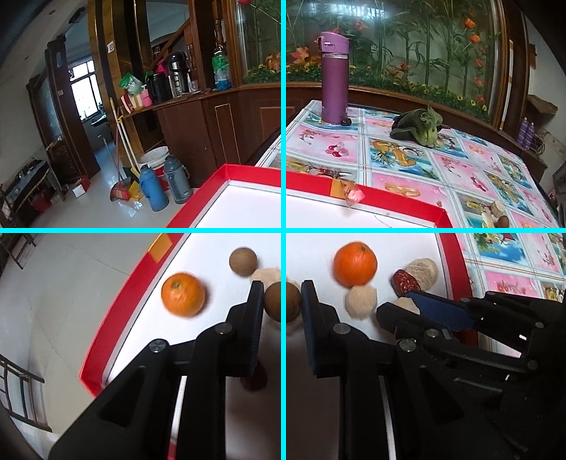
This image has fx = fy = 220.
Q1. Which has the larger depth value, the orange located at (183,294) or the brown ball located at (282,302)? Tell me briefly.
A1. The orange is farther.

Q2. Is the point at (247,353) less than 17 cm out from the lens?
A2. Yes.

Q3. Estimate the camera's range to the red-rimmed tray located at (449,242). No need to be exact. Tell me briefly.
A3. Estimated at 16 cm.

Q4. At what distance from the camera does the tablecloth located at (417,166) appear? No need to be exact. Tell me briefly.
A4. 30 cm from the camera.

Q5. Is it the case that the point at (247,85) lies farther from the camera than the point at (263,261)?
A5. Yes.

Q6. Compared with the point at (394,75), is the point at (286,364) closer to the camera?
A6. Yes.

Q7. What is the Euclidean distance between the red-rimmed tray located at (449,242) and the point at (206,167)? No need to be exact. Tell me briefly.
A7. Straight line: 152 cm.

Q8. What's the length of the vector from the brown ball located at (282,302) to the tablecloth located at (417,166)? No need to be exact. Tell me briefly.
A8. Roughly 33 cm.

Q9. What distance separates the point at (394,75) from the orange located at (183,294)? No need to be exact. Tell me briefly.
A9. Roughly 141 cm.

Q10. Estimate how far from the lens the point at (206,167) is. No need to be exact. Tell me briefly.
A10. The camera is 143 cm from the point at (206,167).

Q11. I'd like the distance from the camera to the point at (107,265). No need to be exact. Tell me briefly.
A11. Its depth is about 109 cm.

